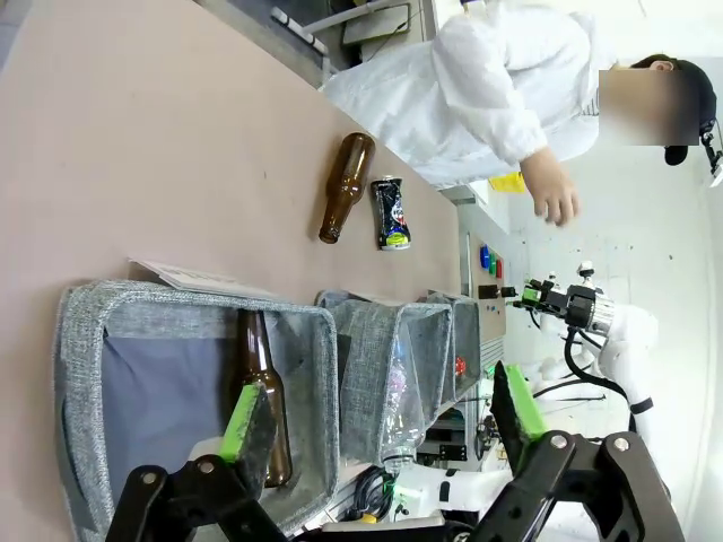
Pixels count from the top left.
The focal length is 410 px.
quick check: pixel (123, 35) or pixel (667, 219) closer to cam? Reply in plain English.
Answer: Going with pixel (123, 35).
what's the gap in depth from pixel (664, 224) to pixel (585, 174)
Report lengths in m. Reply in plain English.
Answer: Pixel (585, 174) sits 0.44 m further back.
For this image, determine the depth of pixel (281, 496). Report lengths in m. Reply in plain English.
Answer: The camera is 0.42 m from pixel (281, 496).
